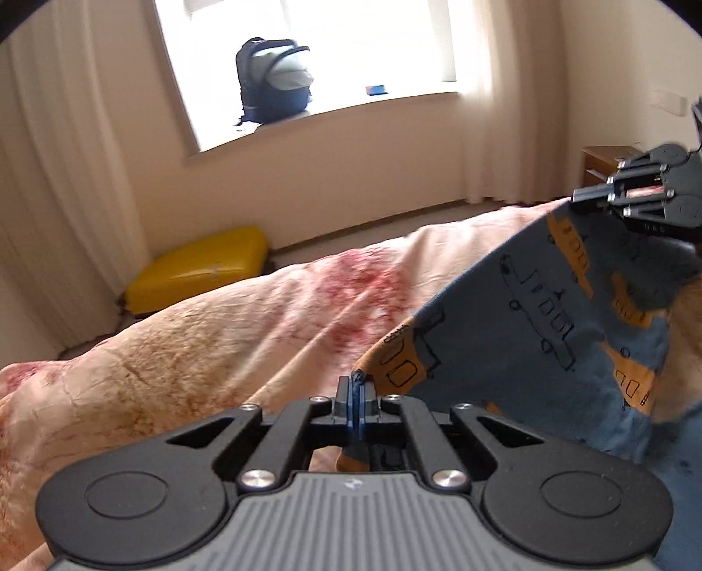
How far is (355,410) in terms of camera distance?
0.367 ft

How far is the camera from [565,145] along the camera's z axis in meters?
1.330

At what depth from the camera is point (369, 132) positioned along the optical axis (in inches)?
51.65

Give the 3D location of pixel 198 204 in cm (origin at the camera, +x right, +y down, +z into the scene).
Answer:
(-70.8, -45.3, 129.9)

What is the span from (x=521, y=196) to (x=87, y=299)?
7.625 ft

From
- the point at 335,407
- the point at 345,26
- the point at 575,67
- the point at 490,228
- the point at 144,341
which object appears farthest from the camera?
the point at 345,26

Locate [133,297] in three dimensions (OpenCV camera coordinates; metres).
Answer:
(-0.999, -0.036, 1.221)

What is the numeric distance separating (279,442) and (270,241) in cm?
154.1

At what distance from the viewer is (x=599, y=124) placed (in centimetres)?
106.5

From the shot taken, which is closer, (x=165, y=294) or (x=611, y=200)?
(x=611, y=200)

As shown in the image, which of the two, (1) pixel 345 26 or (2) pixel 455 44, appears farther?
(1) pixel 345 26

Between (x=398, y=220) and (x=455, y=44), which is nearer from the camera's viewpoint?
(x=455, y=44)

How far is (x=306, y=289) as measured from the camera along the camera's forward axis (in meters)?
0.326

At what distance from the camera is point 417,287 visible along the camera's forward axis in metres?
0.315

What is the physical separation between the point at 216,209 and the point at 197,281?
0.368 m

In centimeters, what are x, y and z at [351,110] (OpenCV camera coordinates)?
(-1.8, -84.2, 123.4)

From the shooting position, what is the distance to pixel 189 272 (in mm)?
1201

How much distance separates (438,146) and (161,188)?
130.0 centimetres

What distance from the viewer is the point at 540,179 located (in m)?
1.434

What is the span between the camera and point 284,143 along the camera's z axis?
126.0cm

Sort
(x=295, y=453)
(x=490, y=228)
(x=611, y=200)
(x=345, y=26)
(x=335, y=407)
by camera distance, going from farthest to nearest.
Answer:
(x=345, y=26) > (x=490, y=228) > (x=611, y=200) > (x=335, y=407) > (x=295, y=453)

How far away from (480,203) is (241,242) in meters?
1.221

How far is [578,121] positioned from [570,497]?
1857 millimetres
